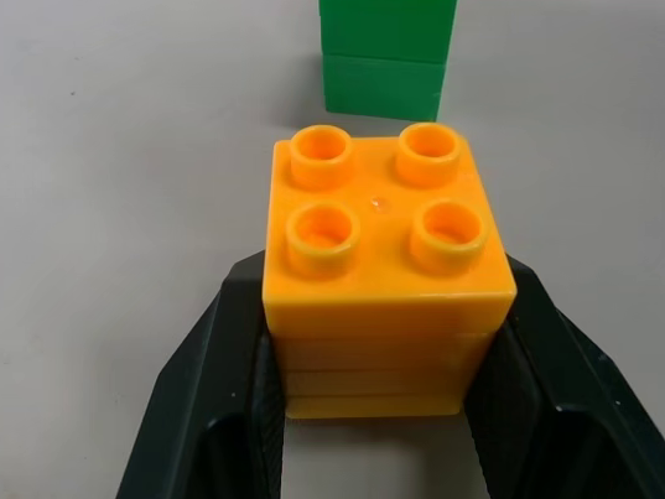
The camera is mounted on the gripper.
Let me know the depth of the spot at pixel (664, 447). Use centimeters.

About 5.8 cm.

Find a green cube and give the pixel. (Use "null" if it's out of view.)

(391, 31)

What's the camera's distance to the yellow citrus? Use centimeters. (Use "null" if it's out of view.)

null

